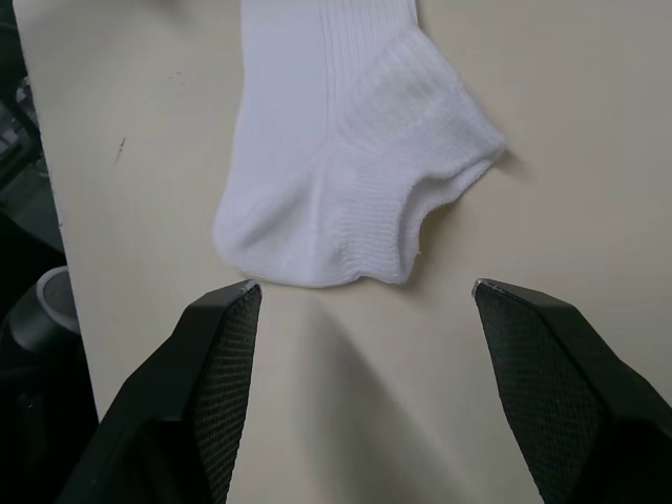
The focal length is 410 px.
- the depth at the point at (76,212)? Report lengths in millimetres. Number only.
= 193
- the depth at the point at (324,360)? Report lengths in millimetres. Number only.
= 117
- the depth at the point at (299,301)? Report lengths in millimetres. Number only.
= 127
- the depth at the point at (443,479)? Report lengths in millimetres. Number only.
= 94
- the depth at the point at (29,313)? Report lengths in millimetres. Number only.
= 316
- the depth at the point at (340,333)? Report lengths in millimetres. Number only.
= 118
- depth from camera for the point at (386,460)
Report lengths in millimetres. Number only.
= 101
